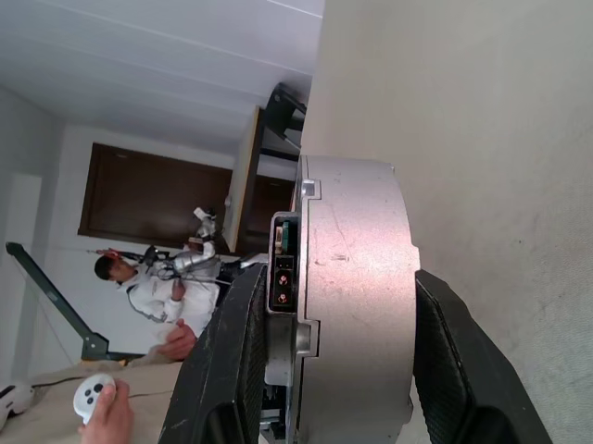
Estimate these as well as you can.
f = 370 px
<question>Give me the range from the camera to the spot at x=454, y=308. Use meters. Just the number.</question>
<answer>0.076</answer>
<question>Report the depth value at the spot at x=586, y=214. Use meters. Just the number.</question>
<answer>0.151</answer>
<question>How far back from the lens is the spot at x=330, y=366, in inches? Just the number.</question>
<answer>3.0</answer>
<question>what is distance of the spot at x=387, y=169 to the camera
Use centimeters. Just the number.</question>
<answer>10.1</answer>
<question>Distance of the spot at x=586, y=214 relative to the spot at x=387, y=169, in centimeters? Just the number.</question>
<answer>11.0</answer>
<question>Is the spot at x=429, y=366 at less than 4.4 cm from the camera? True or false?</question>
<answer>False</answer>
